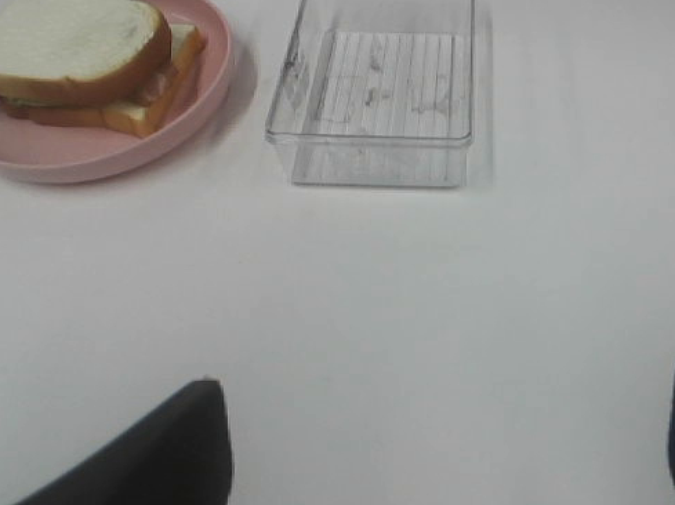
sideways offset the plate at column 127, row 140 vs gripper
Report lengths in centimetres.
I'd say 21.2 centimetres to the left.
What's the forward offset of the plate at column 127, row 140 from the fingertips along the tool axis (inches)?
It's 15.3 inches.
